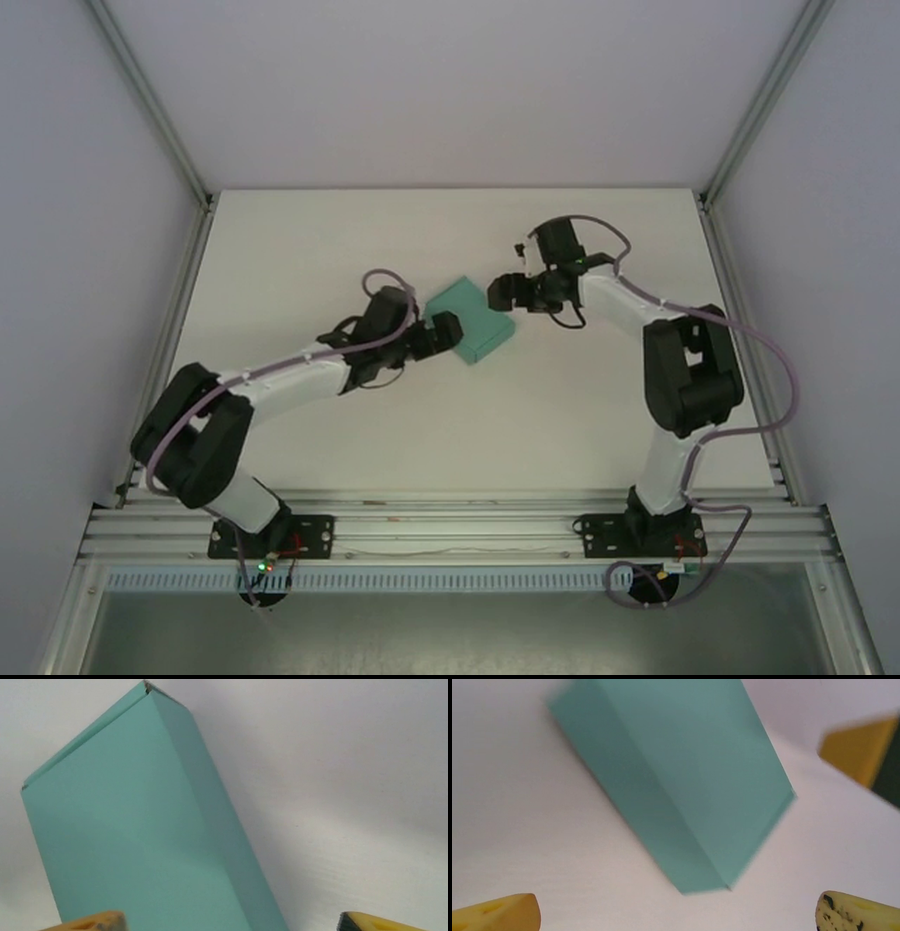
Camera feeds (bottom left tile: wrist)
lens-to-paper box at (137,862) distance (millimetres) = 143
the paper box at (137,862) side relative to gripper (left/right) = left
